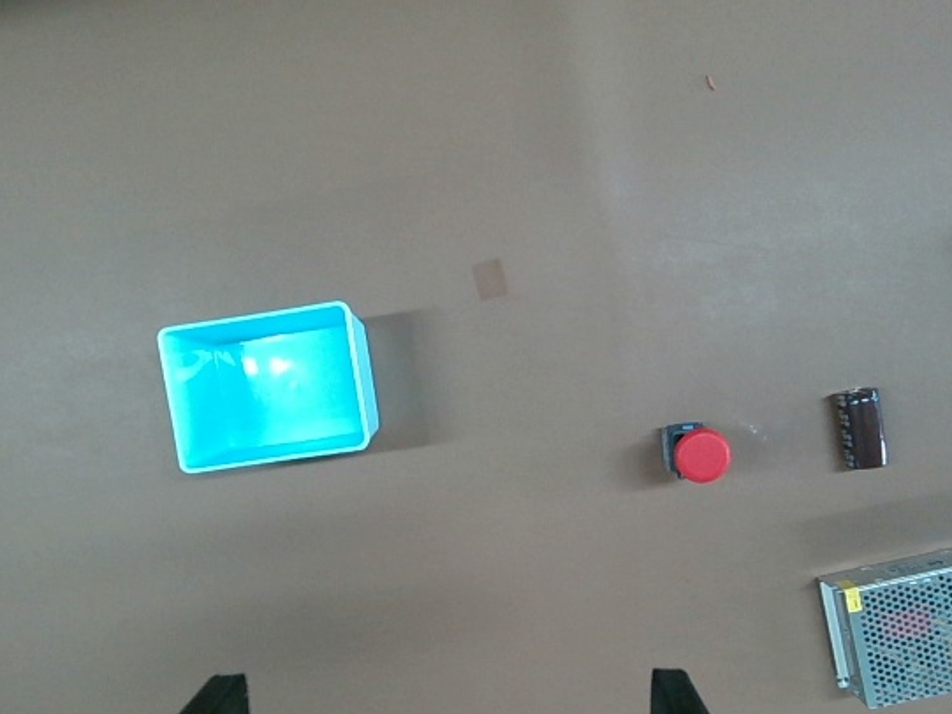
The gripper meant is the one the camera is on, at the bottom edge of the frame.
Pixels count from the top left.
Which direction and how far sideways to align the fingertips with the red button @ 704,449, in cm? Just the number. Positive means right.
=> 16
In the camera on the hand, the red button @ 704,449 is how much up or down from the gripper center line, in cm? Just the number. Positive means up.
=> 2
